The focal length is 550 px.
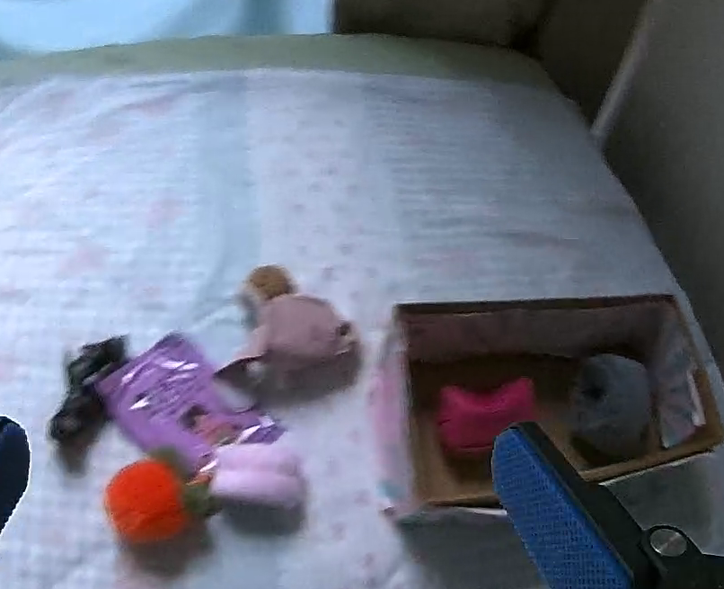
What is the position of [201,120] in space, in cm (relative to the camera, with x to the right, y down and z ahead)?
(-21.6, -23.9, 71.3)

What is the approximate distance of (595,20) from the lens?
0.85m

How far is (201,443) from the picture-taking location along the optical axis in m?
0.49

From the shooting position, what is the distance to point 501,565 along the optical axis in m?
0.47

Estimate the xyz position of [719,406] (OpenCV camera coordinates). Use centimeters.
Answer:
(45.4, 14.0, 57.8)

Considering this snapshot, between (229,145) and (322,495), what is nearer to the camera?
(322,495)

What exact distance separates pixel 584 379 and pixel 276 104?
1.777ft

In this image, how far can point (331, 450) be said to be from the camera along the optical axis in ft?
1.67

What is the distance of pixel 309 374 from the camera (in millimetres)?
549

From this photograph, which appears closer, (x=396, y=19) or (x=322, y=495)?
(x=322, y=495)

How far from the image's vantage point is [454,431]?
0.49m

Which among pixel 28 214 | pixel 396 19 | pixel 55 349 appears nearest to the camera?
pixel 55 349

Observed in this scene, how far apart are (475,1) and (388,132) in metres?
0.33

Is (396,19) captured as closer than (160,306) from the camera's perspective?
No

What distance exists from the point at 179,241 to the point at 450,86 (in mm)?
496

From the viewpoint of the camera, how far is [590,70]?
941 millimetres

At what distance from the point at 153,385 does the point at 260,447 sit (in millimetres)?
130

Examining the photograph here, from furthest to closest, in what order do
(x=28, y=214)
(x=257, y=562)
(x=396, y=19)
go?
(x=396, y=19) → (x=28, y=214) → (x=257, y=562)

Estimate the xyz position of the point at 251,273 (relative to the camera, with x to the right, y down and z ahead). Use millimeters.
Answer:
(-113, -21, 562)

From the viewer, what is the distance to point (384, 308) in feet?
1.97

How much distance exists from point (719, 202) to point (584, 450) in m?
0.50

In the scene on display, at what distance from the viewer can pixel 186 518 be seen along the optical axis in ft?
1.37

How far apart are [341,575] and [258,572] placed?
0.07 m
